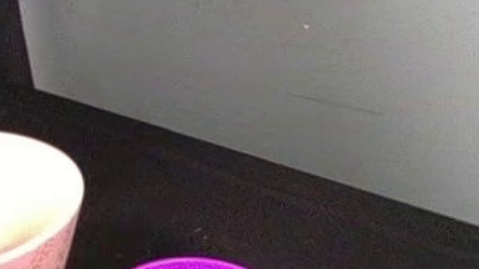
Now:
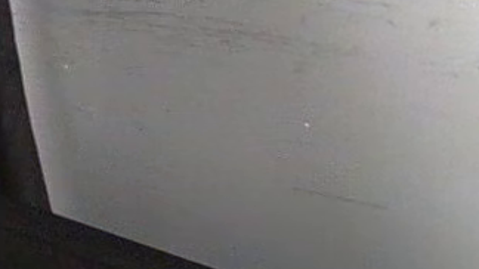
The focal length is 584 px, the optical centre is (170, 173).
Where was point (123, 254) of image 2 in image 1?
[115, 124]
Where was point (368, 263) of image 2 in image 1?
[359, 173]
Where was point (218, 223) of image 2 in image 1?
[208, 132]
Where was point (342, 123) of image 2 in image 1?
[343, 24]
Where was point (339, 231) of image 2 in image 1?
[331, 139]
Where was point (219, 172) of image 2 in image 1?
[213, 77]
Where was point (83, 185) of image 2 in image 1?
[72, 93]
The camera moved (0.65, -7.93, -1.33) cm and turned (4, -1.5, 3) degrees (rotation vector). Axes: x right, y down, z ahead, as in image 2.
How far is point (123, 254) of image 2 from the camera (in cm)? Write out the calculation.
Same point in image 1: (115, 124)
Lens distortion: small
Corrected for the turn = (115, 124) rotated by (-4, 1.5, -3) degrees = (129, 167)
Parallax in y = 167 - 254 = -87 px
Pixels from centre = 167 - 173 = -6 px
Depth = (focal length * move down - pixels from centre * move ahead) / parallax = (584 * (-7.93) - (-6) * (-1.33)) / (-87) = (-4631.12 - 7.98) / (-87) = -4639.1 / (-87) = 53.3 cm
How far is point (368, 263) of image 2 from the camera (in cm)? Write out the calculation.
Same point in image 1: (359, 173)
Lens distortion: small
Corrected for the turn = (359, 173) rotated by (-4, 1.5, -3) degrees = (377, 204)
Parallax in y = 204 - 263 = -59 px
Pixels from centre = 204 - 173 = 31 px
Depth = (focal length * move down - pixels from centre * move ahead) / parallax = (584 * (-7.93) - 31 * (-1.33)) / (-59) = (-4631.12 - (-41.23)) / (-59) = -4589.89 / (-59) = 77.8 cm
